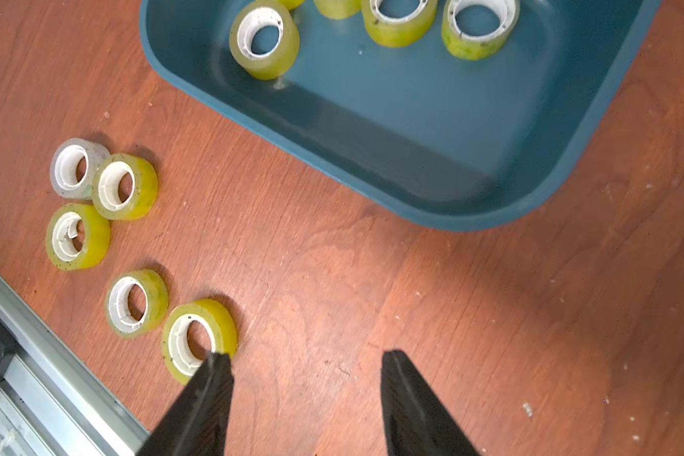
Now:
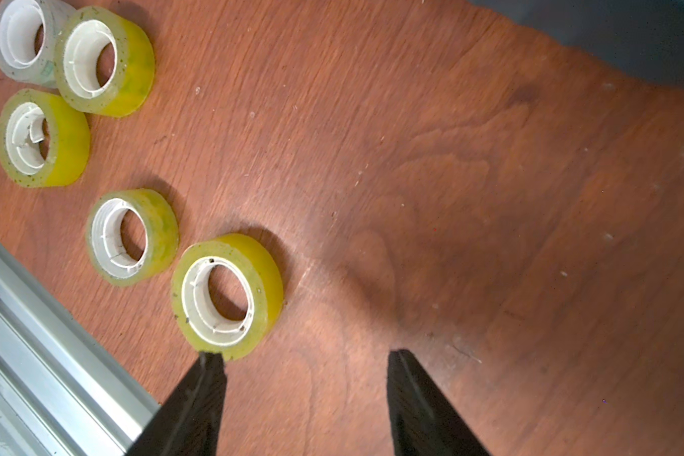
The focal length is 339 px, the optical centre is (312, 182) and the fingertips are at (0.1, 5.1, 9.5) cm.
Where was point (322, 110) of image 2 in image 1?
[261, 218]
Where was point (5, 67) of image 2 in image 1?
[57, 189]
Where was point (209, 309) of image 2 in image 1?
[186, 352]
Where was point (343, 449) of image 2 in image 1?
[275, 451]
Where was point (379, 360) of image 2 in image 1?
[296, 381]
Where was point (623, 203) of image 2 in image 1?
[423, 273]
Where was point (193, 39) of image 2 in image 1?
[183, 171]
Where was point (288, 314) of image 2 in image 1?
[240, 353]
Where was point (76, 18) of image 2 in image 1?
[109, 160]
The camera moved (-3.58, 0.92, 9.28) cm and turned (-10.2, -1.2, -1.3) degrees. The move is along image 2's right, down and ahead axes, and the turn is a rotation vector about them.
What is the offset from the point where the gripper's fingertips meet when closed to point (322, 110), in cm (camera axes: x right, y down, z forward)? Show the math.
In image 1: (261, 218)
Lens distortion: small
With the camera's turn undone = (261, 218) rotated by (10.2, 1.2, 1.3) degrees = (268, 156)
Parallax in x = 268 - 322 = -54 px
Pixels from centre = 268 - 312 = -44 px
Depth = (focal length * move right - pixels from centre * move ahead) / parallax = (339 * (-3.58) - (-44) * 9.28) / (-54) = (-1213.62 - (-408.32)) / (-54) = -805.3 / (-54) = 14.9 cm
Right of the camera: about 0.5 cm
Down from the camera: about -2.9 cm
Offset = (right, down, depth) - fingertips = (0.5, -2.9, 14.9) - (0.1, 5.1, 9.5) = (0.4, -8.0, 5.4) cm
Between the fingers? no
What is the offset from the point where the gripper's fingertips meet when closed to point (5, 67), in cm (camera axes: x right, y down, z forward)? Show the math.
In image 1: (57, 189)
Lens distortion: small
With the camera's turn undone = (57, 189) rotated by (10.2, 1.2, 1.3) degrees = (65, 123)
Parallax in x = 65 - 5 = 60 px
Pixels from centre = 65 - 312 = -247 px
Depth = (focal length * move right - pixels from centre * move ahead) / parallax = (339 * (-3.58) - (-247) * 9.28) / 60 = (-1213.62 - (-2292.16)) / 60 = 1078.54 / 60 = 18.0 cm
Right of the camera: about -16.3 cm
Down from the camera: about -5.7 cm
Offset = (right, down, depth) - fingertips = (-16.3, -5.7, 18.0) - (0.1, 5.1, 9.5) = (-16.4, -10.8, 8.5) cm
Between the fingers? no
